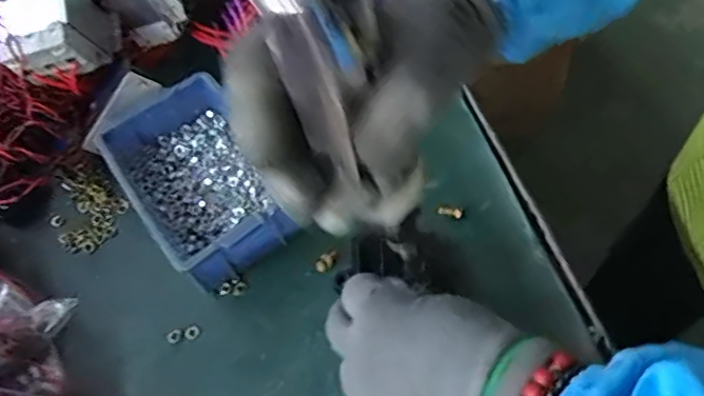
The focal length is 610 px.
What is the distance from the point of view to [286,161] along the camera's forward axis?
214 mm

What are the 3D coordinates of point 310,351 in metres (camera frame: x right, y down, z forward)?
(-0.027, 0.099, 0.396)

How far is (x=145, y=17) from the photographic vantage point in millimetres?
503

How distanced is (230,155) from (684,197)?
434 mm

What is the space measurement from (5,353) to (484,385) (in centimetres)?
31.1

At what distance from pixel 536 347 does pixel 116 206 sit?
1.099ft

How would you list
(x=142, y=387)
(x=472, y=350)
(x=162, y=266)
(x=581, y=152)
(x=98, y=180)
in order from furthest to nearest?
(x=581, y=152) → (x=98, y=180) → (x=162, y=266) → (x=142, y=387) → (x=472, y=350)

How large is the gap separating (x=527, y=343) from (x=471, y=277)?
0.117m

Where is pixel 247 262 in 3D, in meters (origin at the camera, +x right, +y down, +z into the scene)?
(-0.073, 0.045, 0.429)

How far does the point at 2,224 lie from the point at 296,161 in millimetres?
357

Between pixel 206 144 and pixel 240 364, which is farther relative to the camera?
pixel 206 144

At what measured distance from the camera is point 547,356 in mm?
276

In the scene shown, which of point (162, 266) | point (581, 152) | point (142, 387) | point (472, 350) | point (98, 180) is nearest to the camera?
point (472, 350)

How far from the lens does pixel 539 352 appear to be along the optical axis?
0.912 ft

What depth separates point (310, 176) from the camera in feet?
0.719

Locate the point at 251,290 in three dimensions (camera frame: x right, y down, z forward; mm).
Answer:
(-70, 64, 427)

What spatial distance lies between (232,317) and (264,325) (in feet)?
0.076

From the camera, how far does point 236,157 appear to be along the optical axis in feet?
1.534

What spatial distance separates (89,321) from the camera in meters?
0.423

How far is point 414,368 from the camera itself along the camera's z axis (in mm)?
285

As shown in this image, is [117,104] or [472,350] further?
[117,104]

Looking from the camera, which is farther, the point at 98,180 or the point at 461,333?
the point at 98,180

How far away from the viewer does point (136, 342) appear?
0.414 metres
